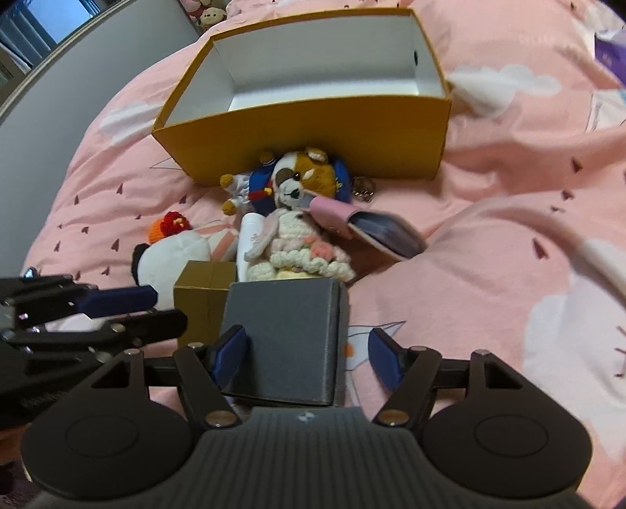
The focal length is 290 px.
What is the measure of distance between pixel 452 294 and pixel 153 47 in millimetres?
1963

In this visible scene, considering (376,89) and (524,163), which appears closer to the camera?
(524,163)

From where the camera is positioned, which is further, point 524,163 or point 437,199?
point 437,199

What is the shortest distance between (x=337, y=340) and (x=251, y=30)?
16.38 inches

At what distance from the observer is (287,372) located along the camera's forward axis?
145 millimetres

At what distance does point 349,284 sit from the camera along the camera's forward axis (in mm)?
222

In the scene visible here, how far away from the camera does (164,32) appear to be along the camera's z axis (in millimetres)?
1232

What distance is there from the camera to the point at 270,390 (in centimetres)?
14.0

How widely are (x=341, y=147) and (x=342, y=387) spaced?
217mm

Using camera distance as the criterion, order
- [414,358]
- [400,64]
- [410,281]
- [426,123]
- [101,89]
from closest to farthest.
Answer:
[414,358] → [410,281] → [426,123] → [400,64] → [101,89]

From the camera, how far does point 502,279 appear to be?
136 millimetres

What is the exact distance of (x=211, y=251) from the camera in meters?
0.26

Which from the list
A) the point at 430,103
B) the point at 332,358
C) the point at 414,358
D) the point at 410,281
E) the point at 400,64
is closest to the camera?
the point at 414,358

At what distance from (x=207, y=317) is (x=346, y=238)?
0.406 feet

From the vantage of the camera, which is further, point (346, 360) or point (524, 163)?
point (524, 163)

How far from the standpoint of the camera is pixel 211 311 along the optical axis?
197 mm

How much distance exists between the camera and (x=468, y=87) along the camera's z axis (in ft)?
0.77

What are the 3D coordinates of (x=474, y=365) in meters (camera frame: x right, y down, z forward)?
(0.051, 0.031, 0.075)

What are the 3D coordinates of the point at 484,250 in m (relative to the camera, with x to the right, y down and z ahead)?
(0.104, -0.008, 0.151)

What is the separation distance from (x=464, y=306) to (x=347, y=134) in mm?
185

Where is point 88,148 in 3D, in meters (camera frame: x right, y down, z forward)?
(-0.337, -0.176, 0.327)

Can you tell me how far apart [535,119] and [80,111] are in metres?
1.59

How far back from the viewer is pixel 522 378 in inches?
2.47
